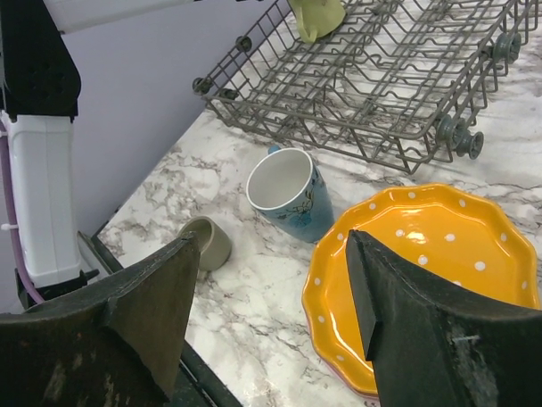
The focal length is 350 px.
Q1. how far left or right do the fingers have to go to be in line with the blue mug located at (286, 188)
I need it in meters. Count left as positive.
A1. -0.005

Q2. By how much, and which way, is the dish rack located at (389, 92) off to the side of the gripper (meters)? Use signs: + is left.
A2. -0.155

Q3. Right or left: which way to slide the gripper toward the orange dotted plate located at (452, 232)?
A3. right

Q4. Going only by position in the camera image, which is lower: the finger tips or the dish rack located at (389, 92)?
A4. the finger tips

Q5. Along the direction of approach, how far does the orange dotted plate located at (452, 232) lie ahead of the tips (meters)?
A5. 0.096

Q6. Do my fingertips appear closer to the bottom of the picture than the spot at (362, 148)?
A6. yes

